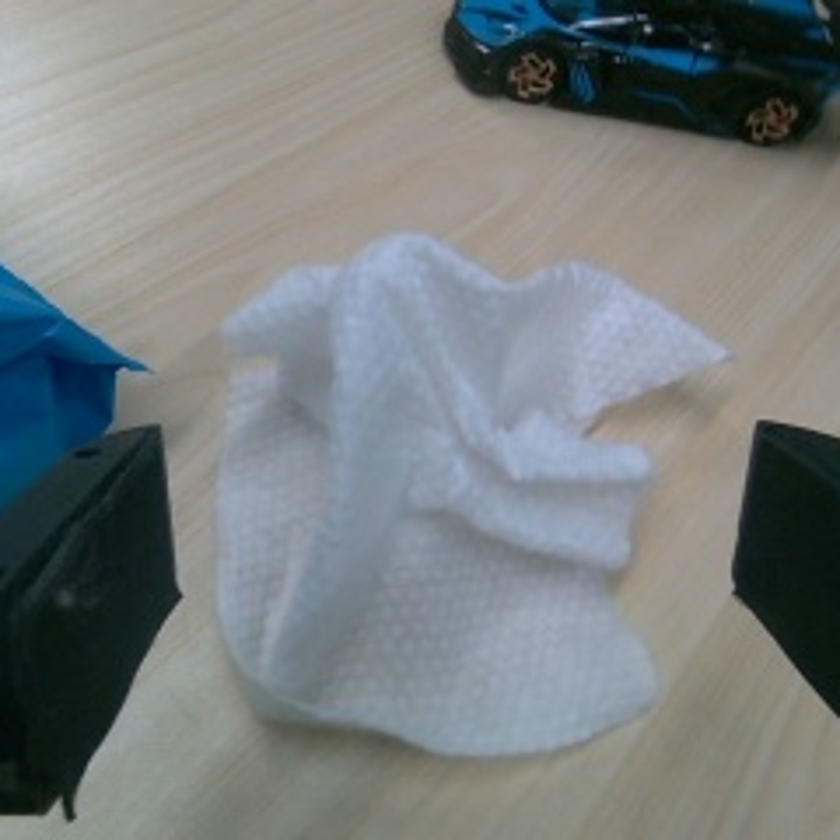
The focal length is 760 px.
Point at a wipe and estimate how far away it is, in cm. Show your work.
Location: (425, 498)
Edge pixels: (393, 732), (487, 273)
Size in pixels = √((487 − 393)² + (732 − 273)²) = 469 px
Real size ≈ 9.3 cm
Depth = focal length × real size ÷ size in pixels = 760 × 9.3 ÷ 469 = 15.1 cm
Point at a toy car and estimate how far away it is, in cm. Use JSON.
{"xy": [733, 68], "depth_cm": 26.3}
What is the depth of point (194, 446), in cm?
18.5
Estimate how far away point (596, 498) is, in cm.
16.2
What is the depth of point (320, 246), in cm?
22.7
